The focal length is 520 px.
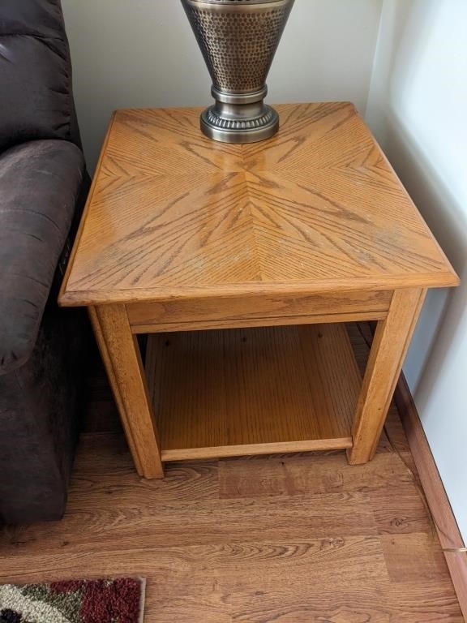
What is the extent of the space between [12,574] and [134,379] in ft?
1.45

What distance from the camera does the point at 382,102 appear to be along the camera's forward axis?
3.92ft

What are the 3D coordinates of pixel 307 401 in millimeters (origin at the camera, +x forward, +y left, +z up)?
(1119, -160, -195)

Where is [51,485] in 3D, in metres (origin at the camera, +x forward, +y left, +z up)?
(0.91, 0.32, -0.30)

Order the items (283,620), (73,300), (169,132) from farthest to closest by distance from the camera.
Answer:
(169,132)
(283,620)
(73,300)

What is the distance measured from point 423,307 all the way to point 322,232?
0.37 metres

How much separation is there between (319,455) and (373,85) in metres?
0.87

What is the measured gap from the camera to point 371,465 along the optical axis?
1.09 metres

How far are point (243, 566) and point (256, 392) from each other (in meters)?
0.35

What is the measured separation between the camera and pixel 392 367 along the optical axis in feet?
2.92

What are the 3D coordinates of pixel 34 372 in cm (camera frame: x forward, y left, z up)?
(79, 30, -9)

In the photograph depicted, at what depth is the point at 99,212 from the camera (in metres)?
0.85

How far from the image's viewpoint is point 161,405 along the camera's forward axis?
1.12 meters

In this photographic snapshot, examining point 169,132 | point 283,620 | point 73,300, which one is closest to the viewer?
point 73,300

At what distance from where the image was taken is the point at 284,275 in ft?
2.38

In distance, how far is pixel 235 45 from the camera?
89cm

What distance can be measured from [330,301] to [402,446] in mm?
505

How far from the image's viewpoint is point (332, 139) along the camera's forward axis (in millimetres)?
1021

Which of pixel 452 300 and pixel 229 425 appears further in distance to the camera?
pixel 229 425

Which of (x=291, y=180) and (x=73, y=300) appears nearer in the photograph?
(x=73, y=300)

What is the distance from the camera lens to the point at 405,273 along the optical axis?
2.39 ft

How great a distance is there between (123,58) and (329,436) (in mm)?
967

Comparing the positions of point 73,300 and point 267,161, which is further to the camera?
point 267,161
